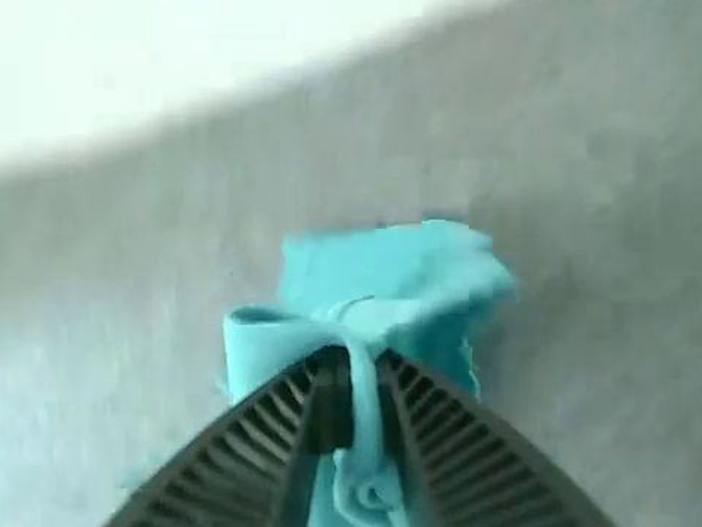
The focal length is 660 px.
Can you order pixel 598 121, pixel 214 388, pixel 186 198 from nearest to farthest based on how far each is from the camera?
pixel 598 121 → pixel 214 388 → pixel 186 198

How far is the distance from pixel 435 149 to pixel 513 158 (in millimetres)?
44

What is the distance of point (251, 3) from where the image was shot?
35.3cm

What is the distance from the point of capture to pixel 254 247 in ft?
1.268

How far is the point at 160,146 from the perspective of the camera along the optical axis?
445 mm

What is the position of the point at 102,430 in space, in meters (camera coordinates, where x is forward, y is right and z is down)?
(0.393, -0.141, 0.095)

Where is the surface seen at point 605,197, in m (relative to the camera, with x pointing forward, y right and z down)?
(0.306, 0.119, -0.031)

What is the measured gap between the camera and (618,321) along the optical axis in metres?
0.287

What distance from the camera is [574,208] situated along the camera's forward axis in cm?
31.0

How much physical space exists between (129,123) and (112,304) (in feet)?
0.389

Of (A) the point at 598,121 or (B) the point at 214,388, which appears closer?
(A) the point at 598,121

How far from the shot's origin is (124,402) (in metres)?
0.392

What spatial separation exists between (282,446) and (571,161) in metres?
0.255

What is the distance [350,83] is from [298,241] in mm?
101

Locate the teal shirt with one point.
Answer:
(387, 273)

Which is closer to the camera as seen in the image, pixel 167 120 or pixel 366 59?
pixel 366 59

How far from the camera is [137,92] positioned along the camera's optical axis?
0.422 m

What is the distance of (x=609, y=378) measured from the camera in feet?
0.923
